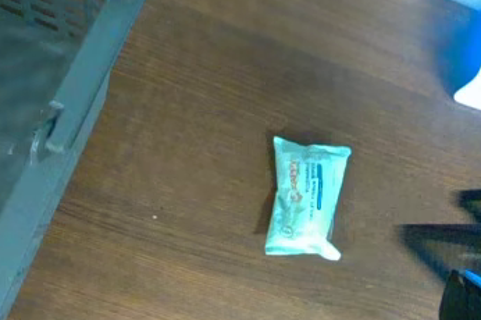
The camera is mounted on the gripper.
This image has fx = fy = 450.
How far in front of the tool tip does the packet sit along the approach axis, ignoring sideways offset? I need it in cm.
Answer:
Roughly 35.9cm ahead of the tips.
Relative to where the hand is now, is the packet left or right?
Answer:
Going by the photo, right.
